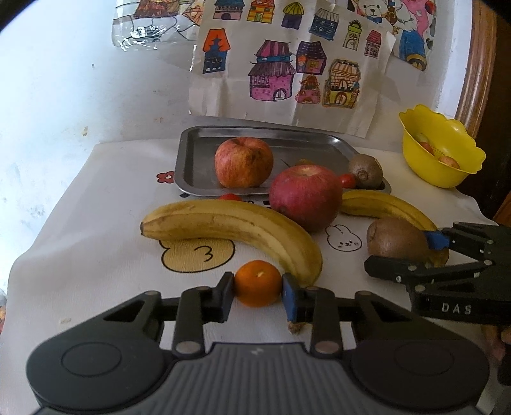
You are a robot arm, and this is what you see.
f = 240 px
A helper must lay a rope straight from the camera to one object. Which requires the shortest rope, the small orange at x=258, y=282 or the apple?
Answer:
The small orange.
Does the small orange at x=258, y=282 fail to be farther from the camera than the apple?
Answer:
Yes.
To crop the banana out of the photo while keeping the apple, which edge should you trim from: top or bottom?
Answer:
Bottom.
